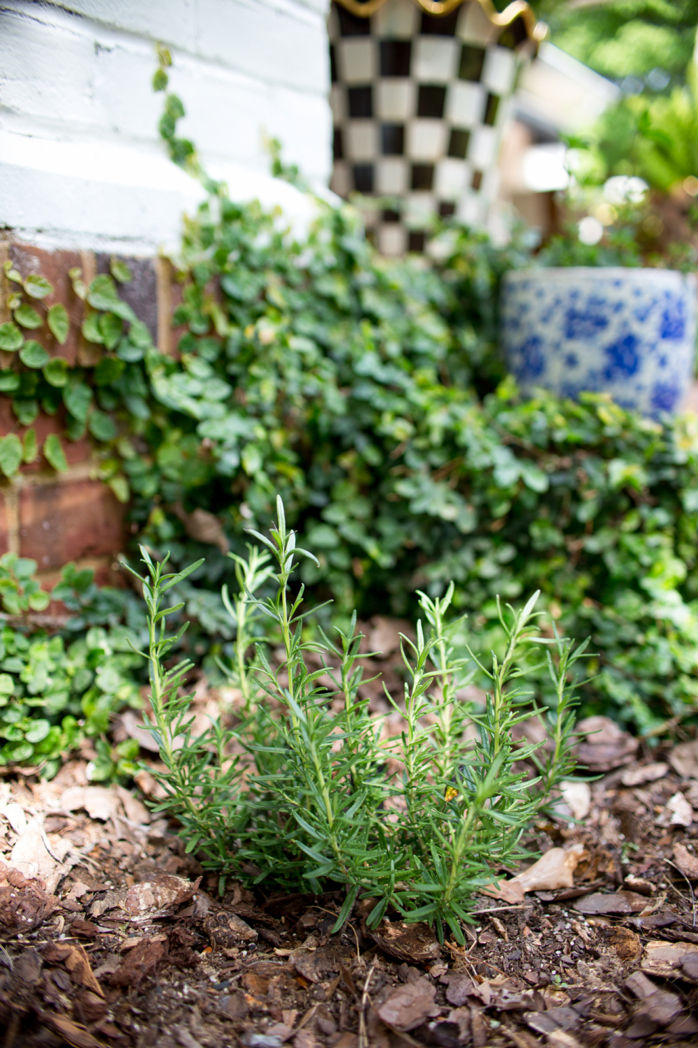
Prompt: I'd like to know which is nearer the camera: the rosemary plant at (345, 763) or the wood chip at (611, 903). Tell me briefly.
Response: Looks like the rosemary plant.

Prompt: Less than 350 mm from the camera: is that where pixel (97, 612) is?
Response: No

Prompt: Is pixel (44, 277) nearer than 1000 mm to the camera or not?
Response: Yes

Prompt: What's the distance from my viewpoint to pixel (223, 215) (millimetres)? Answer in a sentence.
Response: It's roughly 786 mm from the lens.

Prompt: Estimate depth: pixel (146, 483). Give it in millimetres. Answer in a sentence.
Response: I'd estimate 731 mm.

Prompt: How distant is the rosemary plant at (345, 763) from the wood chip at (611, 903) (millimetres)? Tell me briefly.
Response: approx 217 mm

